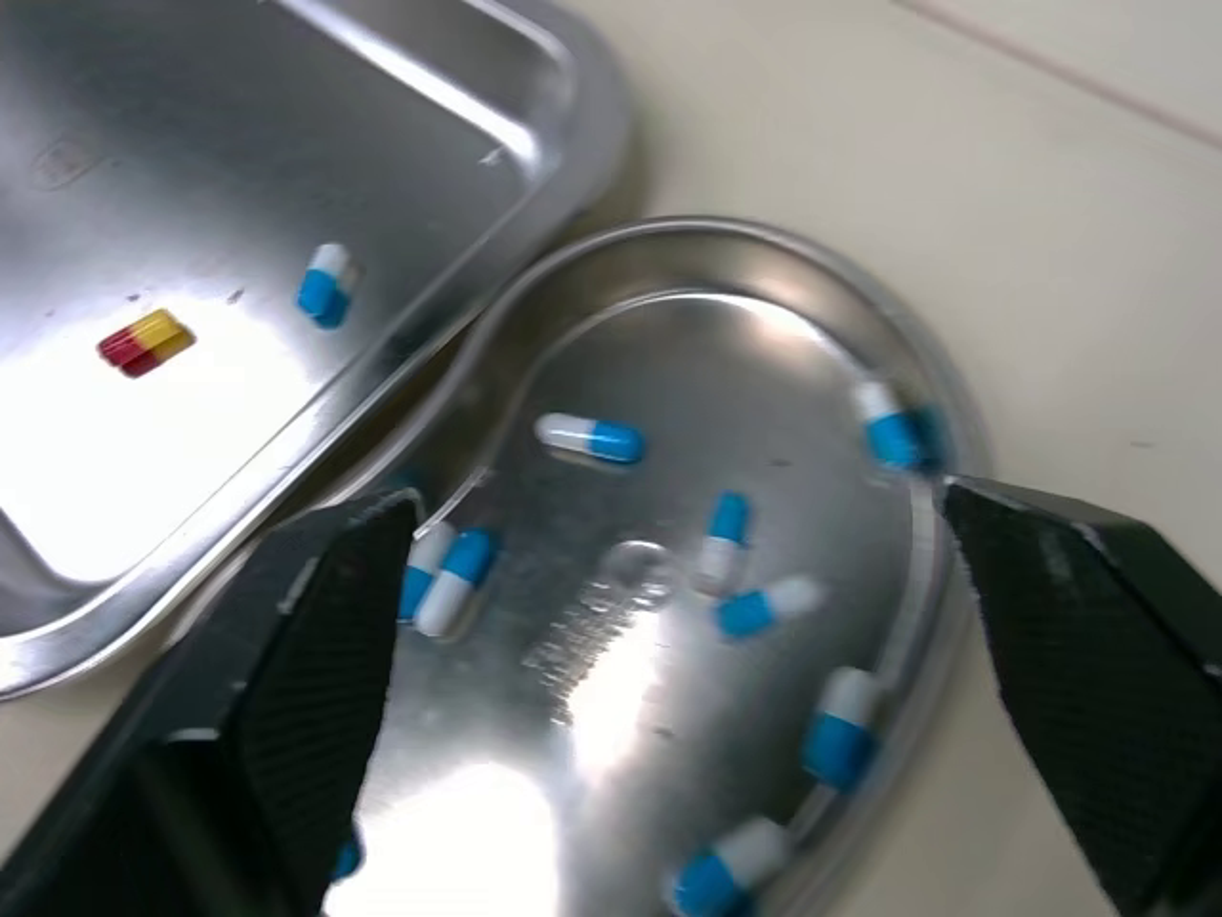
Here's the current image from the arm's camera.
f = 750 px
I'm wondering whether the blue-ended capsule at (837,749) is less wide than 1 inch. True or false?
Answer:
true
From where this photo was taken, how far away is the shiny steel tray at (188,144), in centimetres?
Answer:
~21.6 centimetres
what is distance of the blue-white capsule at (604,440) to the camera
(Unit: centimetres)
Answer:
~15.9 centimetres
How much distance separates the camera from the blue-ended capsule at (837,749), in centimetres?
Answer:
~12.9 centimetres
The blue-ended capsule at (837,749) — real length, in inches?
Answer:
~0.8 inches
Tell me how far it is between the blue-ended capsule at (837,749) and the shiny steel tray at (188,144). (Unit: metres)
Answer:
~0.234 metres
